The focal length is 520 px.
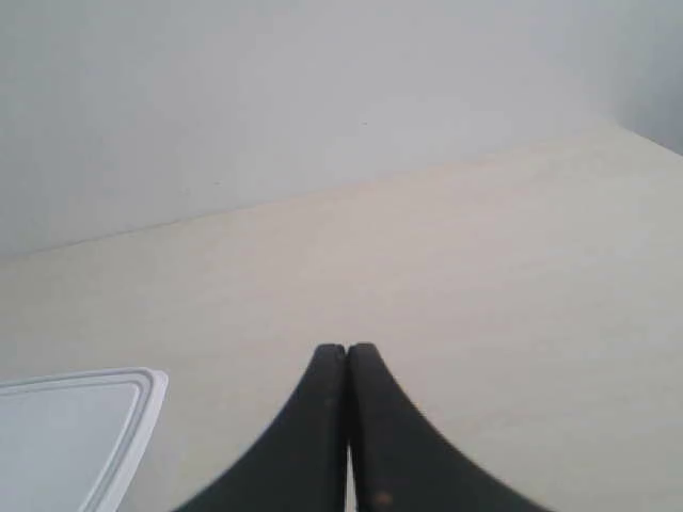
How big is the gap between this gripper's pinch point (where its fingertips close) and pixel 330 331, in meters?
0.340

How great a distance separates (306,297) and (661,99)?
21.73 inches

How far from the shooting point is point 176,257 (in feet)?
2.090

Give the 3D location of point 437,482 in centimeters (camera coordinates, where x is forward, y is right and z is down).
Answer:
(6.6, 1.2, 3.1)

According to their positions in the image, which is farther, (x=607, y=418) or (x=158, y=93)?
(x=158, y=93)

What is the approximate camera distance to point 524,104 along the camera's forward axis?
2.267 ft

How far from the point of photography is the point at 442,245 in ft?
1.784

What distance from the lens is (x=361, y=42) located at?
0.634 m

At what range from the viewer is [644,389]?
344mm

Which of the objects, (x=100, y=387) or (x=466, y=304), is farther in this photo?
(x=466, y=304)

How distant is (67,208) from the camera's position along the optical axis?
2.362 ft

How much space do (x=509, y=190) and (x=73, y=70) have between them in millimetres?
536

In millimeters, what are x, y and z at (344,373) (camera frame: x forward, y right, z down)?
(100, 1, 26)

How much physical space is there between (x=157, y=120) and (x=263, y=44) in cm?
16.6

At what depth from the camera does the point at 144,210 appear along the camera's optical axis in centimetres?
73.0

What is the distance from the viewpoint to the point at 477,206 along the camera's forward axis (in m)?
0.603

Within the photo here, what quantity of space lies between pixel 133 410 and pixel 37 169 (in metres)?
0.473

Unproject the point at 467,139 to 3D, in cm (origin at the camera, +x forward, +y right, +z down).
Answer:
(71.1, 17.3, -13.0)

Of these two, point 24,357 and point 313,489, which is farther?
point 24,357

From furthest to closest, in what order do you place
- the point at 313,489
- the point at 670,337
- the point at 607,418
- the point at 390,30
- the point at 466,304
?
1. the point at 390,30
2. the point at 466,304
3. the point at 670,337
4. the point at 607,418
5. the point at 313,489

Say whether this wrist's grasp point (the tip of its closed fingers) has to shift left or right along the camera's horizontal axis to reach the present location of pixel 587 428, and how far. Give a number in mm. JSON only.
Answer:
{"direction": "right", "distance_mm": 151}

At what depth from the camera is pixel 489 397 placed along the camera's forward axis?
1.184 ft

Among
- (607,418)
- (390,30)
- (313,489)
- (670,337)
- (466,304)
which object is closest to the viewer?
(313,489)

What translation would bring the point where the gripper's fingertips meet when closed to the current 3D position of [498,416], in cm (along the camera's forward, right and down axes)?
(22.6, 10.2, 8.5)

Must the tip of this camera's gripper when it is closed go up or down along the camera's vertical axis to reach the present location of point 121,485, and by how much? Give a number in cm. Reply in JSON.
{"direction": "down", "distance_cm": 10.4}

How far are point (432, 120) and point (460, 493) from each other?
66.4cm

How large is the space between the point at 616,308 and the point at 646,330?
29 mm
